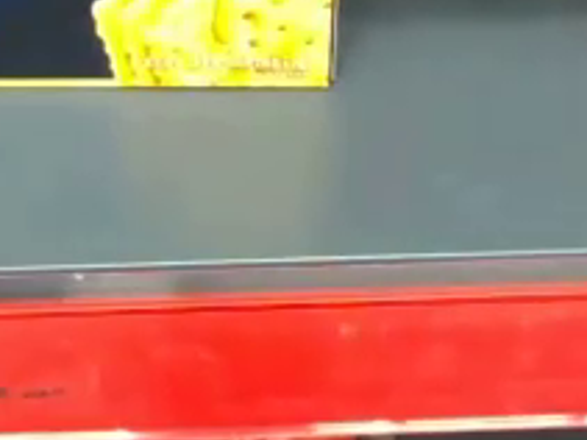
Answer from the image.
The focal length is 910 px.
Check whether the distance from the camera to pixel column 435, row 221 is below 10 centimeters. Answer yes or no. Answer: No
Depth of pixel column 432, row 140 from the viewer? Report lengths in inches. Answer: 10.8 inches
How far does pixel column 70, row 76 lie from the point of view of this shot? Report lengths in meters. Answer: 0.288 meters
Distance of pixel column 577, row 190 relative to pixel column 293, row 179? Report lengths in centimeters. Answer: 7.9 centimeters
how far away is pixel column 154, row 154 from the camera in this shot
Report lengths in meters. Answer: 0.266 meters
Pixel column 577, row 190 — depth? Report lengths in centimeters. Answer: 25.9 centimeters
